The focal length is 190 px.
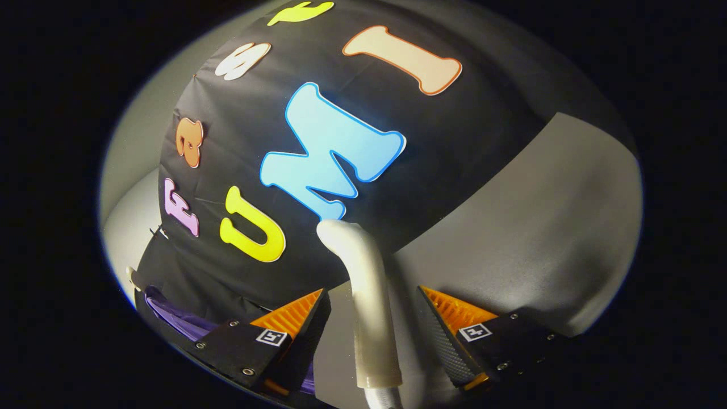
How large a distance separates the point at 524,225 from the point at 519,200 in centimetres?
3.2

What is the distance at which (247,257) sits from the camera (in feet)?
2.093

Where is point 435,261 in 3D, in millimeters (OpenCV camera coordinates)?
(71, 61, 185)

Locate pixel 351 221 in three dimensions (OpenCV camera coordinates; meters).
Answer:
(-0.049, 0.030, 0.502)

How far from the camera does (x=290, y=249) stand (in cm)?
58.3

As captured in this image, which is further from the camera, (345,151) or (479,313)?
(345,151)

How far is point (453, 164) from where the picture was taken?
396 mm

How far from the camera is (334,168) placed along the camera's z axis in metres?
0.427

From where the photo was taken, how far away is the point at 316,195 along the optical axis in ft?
1.554

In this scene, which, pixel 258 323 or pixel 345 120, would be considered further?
pixel 345 120

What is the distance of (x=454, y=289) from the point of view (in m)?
0.145

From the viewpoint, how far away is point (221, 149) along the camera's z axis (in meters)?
0.417

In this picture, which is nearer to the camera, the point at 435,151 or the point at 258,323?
the point at 258,323

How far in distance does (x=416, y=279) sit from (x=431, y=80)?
450 mm

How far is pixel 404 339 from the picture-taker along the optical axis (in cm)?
14.6

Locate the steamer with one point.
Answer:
[368, 296]

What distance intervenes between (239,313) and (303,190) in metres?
0.966

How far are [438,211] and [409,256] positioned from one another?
0.274 m
